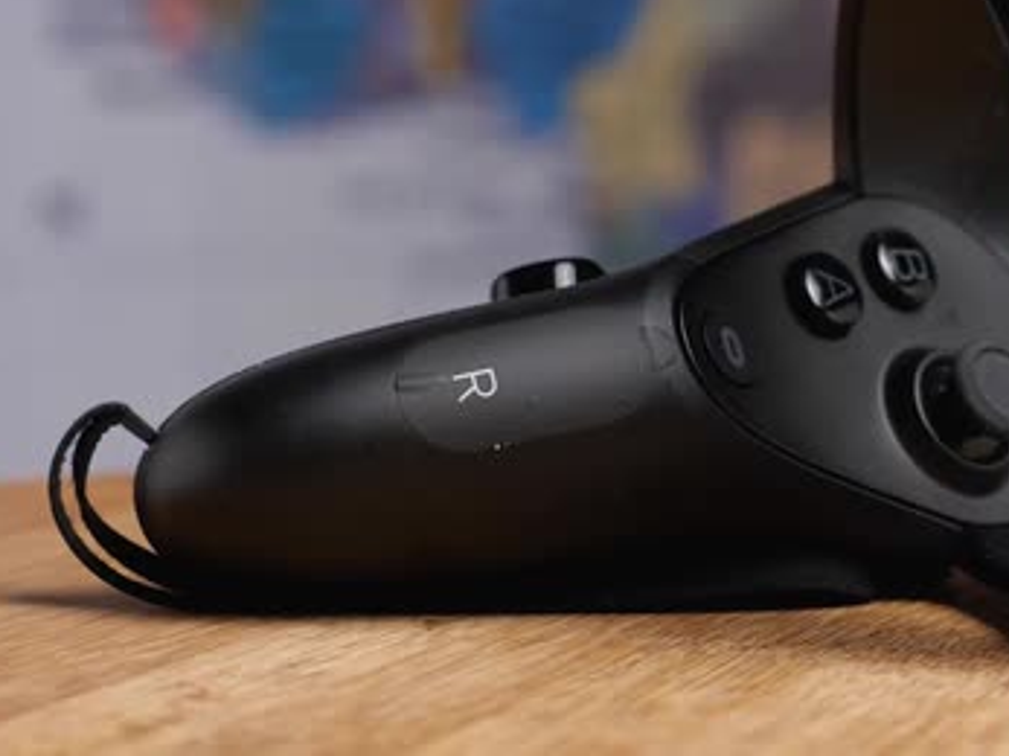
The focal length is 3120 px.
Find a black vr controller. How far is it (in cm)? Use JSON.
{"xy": [827, 338], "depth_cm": 35.6}
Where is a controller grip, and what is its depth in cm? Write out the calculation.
Pixel: (504, 469)
Edge pixels: (149, 452), (958, 539)
Span in pixels = sqrt((958 - 149)^2 + (539 - 452)^2) = 814 px
Actual span ≈ 9.0 cm
Depth = focal length * actual span / span in pixels = 3120 * 9.0 / 814 = 34.5 cm
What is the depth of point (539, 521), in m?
0.344
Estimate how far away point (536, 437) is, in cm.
34.4
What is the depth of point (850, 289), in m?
0.360
